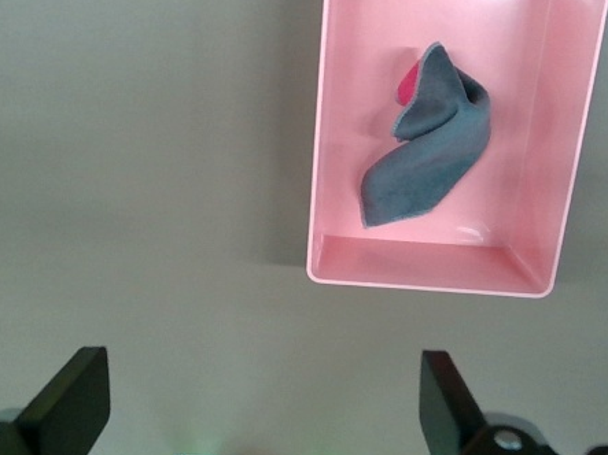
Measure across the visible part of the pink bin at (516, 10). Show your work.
Physical span ≈ 25.9 cm
Opposite edges: (317, 106), (584, 124)
Span in pixels = √((584 - 317)² + (124 - 106)²) = 268 px
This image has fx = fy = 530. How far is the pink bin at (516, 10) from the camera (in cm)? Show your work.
Depth = focal length × physical span / span in pixels = 530 × 25.9 / 268 = 51.2 cm
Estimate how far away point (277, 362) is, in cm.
66.3
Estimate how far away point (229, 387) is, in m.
0.68
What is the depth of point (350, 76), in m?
0.57
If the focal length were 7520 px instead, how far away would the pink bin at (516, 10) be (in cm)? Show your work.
Depth = focal length × physical span / span in pixels = 7520 × 25.9 / 268 = 726.7 cm
